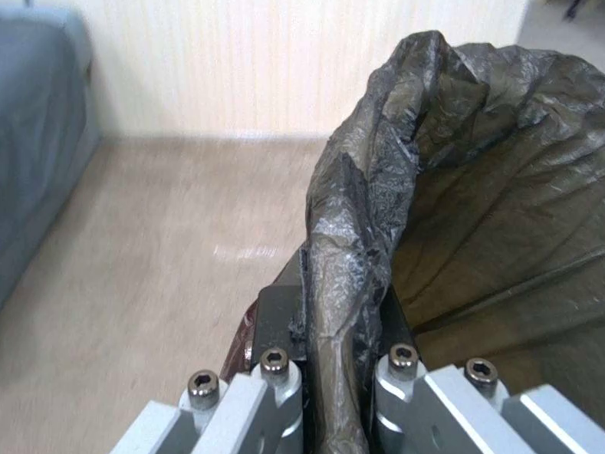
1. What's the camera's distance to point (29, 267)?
811mm
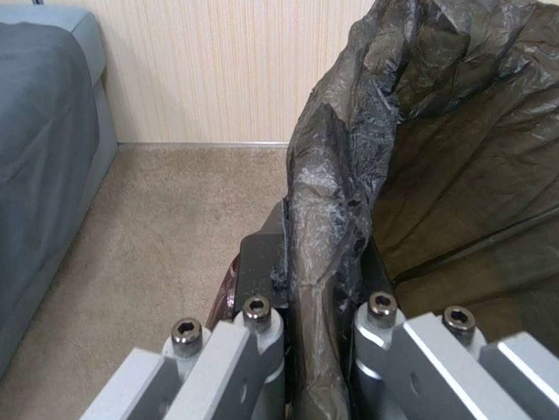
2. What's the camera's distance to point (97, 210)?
843mm
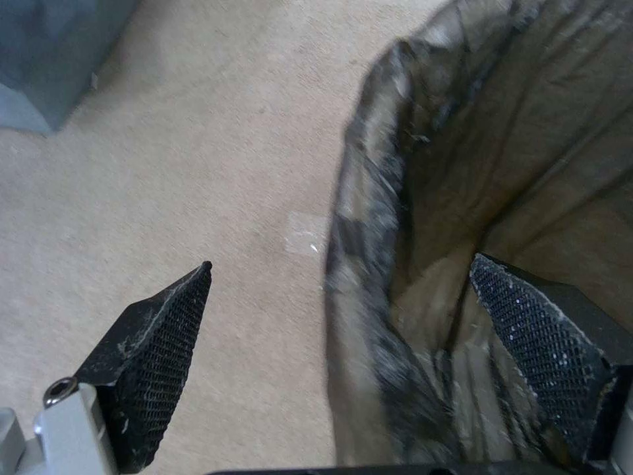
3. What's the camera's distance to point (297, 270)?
431mm
